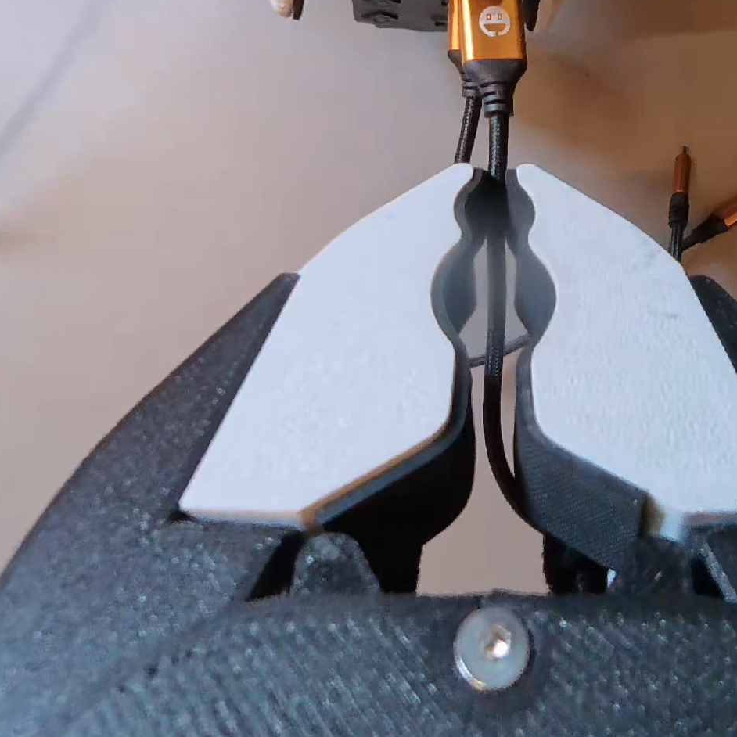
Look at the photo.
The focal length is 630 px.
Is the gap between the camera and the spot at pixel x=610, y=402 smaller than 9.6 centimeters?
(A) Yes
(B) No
A
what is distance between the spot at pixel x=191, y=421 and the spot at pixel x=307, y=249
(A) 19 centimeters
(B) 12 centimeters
A
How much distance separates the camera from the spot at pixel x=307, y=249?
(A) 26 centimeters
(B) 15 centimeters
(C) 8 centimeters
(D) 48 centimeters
A
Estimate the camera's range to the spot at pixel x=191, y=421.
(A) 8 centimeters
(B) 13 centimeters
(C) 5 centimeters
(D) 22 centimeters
A
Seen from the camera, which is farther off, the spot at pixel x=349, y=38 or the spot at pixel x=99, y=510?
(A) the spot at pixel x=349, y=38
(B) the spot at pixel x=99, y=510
A
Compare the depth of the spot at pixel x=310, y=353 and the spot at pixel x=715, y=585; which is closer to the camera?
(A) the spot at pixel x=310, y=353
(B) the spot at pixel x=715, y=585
B
